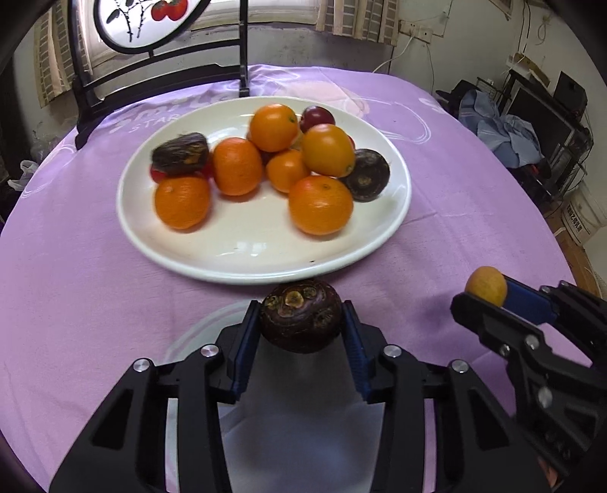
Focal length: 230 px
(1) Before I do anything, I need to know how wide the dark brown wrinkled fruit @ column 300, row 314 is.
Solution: approximately 3.9 centimetres
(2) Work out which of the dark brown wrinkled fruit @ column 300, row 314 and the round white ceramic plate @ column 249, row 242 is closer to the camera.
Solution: the dark brown wrinkled fruit
